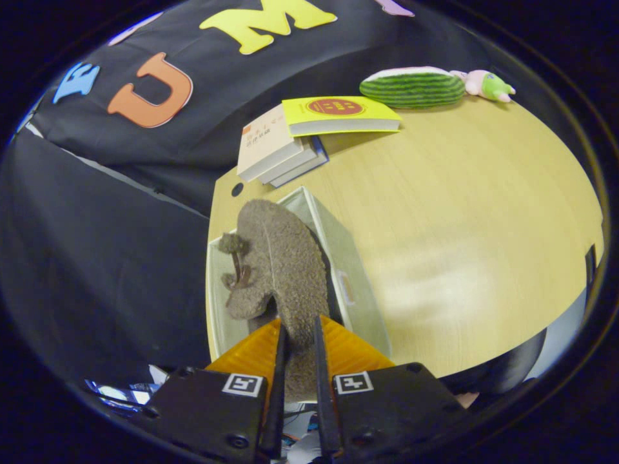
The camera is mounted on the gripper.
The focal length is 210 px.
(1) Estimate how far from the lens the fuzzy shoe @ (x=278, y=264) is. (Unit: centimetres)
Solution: 15.6
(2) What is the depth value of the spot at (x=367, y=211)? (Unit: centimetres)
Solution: 38.8
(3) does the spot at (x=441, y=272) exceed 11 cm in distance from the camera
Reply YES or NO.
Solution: YES
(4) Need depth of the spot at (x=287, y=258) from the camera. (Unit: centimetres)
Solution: 16.0
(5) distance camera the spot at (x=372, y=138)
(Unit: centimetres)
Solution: 44.1
